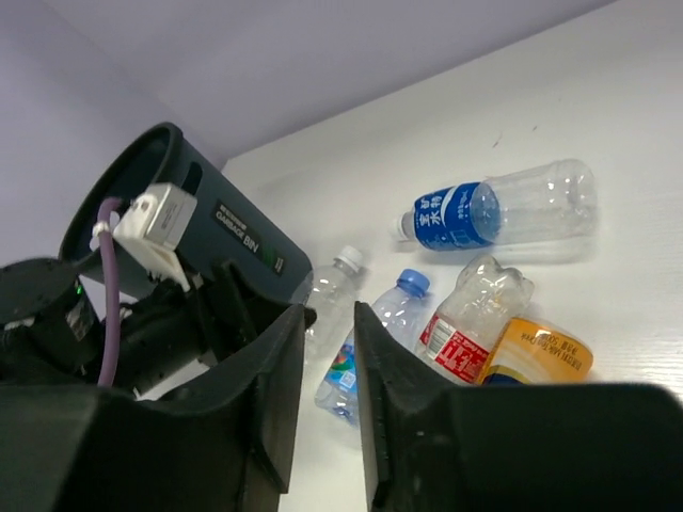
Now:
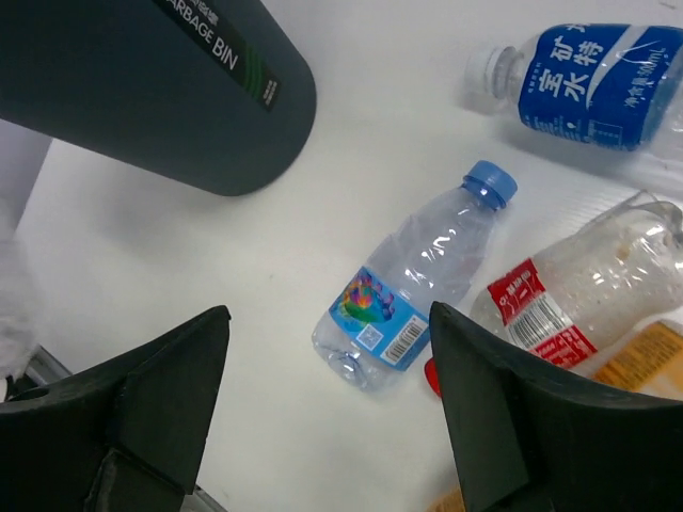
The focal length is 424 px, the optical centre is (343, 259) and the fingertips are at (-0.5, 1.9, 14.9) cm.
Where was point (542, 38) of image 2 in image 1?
[416, 202]
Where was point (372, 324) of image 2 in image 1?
[348, 370]
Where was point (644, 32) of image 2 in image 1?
[458, 186]
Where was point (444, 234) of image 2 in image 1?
[388, 312]
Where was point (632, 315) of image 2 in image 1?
[494, 317]
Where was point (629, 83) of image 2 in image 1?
[456, 208]
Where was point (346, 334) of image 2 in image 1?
[333, 383]
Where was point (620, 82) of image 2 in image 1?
[453, 209]
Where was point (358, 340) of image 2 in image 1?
[341, 383]
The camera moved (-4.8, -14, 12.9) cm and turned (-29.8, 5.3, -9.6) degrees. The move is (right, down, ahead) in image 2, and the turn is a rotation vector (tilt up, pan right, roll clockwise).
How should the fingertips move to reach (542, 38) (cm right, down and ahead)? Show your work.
Same point in image 1: (416, 202)
Lens distortion: small
With the camera's turn undone = (416, 202) rotated by (29.8, -5.3, 9.6) degrees = (420, -47)
Parallax in x = 420 - 542 = -122 px
Pixels from centre = 420 - 343 = 77 px
Depth = (focal length * move right - pixels from centre * move ahead) / parallax = (424 * (-4.8) - 77 * 12.9) / (-122) = (-2035.2 - 993.3) / (-122) = -3028.5 / (-122) = 24.8 cm
Right of the camera ≈ 11.8 cm
Down from the camera ≈ -13.1 cm
From the fingertips = (right, down, depth) - fingertips = (11.8, -13.1, 24.8) - (-0.5, 1.9, 14.9) = (12.3, -15.0, 9.9) cm
If I closed now, would that point be between the fingertips? no
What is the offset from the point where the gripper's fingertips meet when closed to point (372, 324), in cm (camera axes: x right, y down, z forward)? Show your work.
Same point in image 1: (348, 370)
Lens distortion: small
With the camera's turn undone = (348, 370) rotated by (29.8, -5.3, 9.6) degrees = (308, 141)
Parallax in y = 141 - 324 = -183 px
Pixels from centre = 141 - 259 = -118 px
Depth = (focal length * move down - pixels from centre * move ahead) / parallax = (424 * (-14) - (-118) * 12.9) / (-183) = (-5936 - (-1522.2)) / (-183) = -4413.8 / (-183) = 24.1 cm
Right of the camera = (x - centre x) * depth / focal length = (372 - 343) * 24.1 / 424 = 1.6 cm
Down from the camera = (y - centre y) * depth / focal length = (324 - 259) * 24.1 / 424 = 3.7 cm
From the fingertips = (right, down, depth) - fingertips = (1.6, 3.7, 24.1) - (-0.5, 1.9, 14.9) = (2.1, 1.8, 9.2) cm
If I closed now, would that point be between the fingertips? no
